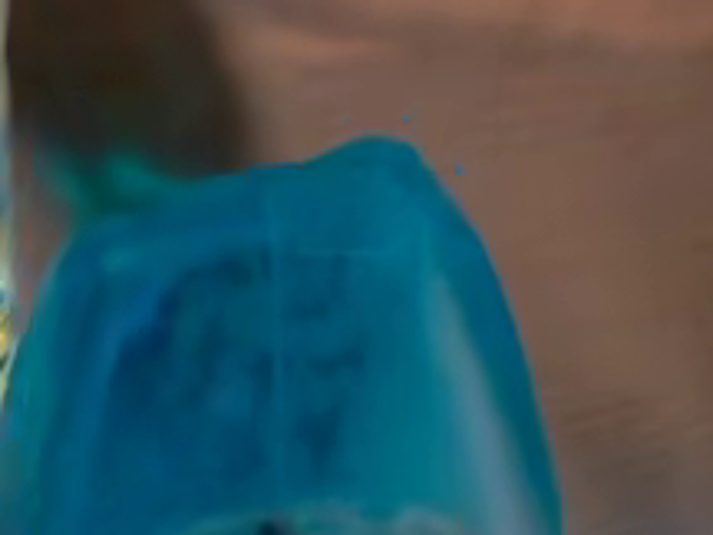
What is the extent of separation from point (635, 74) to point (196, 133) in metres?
0.114

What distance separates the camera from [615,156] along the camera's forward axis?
0.264 meters

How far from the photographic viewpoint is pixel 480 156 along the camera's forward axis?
0.241 meters

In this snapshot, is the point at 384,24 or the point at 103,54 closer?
the point at 103,54

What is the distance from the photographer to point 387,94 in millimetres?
225

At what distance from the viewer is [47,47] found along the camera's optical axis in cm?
18.4

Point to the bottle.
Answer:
(245, 414)

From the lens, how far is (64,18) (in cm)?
18.5

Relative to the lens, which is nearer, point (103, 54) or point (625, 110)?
point (103, 54)

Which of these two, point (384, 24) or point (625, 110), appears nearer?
point (384, 24)

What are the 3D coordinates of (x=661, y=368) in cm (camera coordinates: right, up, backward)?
(7.8, -2.7, -28.6)

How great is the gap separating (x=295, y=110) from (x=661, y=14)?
0.101 meters

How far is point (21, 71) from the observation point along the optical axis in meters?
0.182

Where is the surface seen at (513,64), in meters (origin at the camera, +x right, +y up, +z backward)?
(0.033, 0.044, -0.242)

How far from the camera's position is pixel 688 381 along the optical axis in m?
0.293

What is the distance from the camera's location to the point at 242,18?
0.204 metres

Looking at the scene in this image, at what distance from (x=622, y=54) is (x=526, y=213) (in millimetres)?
44

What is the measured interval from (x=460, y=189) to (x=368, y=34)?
0.135 feet
